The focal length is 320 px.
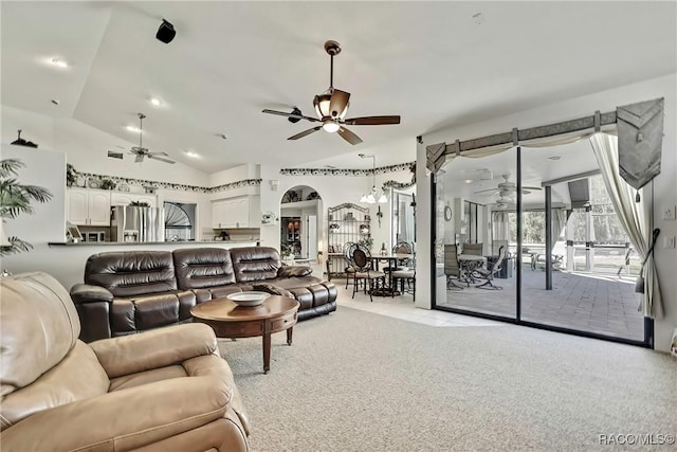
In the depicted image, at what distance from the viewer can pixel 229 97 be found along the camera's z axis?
463 centimetres

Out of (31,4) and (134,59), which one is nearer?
(31,4)

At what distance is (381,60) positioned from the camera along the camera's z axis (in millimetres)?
3295

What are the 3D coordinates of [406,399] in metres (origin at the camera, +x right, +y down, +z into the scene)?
(0.49, 1.24, 2.31)

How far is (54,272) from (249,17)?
162 inches

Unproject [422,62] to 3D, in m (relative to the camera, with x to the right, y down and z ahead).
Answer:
(0.85, -1.64, 3.27)

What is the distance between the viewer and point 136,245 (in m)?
4.80

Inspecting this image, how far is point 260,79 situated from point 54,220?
335 cm

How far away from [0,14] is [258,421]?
14.4 ft

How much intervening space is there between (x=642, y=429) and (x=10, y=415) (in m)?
3.08

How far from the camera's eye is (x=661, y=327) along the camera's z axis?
10.8 ft

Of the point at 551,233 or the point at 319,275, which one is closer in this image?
the point at 551,233

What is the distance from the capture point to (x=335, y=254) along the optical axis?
7.97 metres

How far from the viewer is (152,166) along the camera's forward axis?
7.91 metres

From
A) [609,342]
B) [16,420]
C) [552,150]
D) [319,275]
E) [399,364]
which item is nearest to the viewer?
[16,420]

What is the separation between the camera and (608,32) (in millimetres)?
2674

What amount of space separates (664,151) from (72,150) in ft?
31.6

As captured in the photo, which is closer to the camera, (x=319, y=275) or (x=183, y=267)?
(x=183, y=267)

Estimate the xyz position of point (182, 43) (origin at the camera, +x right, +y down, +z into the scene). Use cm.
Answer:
(-166, -194, 346)

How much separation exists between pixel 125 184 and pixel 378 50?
692 cm

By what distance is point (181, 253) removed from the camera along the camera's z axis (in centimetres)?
452

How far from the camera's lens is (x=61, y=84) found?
4789 millimetres

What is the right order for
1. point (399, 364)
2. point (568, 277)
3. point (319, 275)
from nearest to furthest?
1. point (399, 364)
2. point (568, 277)
3. point (319, 275)
